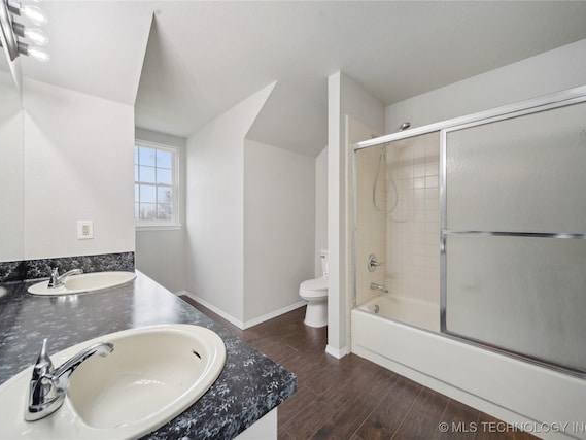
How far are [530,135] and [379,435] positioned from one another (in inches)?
78.7

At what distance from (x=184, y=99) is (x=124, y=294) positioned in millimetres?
2084

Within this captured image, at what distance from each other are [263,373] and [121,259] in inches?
62.3

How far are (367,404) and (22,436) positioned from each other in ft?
5.43

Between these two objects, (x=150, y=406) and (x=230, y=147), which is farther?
(x=230, y=147)

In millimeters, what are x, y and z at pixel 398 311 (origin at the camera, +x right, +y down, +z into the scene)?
(1091, 943, 2394)

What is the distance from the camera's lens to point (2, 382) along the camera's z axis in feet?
1.91

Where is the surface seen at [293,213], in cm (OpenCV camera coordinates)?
(1, -8, 307)

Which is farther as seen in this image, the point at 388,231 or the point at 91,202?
the point at 388,231

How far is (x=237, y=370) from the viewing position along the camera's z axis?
24.5 inches

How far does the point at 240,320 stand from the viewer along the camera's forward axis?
8.53ft

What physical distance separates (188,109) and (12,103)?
1682 millimetres

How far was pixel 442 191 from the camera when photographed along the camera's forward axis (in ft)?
5.60

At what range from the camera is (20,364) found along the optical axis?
2.18 ft

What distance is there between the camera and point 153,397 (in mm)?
742

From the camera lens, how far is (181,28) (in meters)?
1.57

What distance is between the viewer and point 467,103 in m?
2.14

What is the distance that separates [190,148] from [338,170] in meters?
2.55

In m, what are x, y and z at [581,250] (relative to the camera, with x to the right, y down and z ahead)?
(1.64, 0.17, 1.29)

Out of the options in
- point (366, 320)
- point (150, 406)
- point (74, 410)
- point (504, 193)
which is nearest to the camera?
point (74, 410)

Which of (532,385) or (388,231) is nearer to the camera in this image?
(532,385)

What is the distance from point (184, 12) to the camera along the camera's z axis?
1450mm

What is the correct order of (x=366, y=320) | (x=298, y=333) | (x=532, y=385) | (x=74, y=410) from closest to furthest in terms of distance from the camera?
(x=74, y=410)
(x=532, y=385)
(x=366, y=320)
(x=298, y=333)
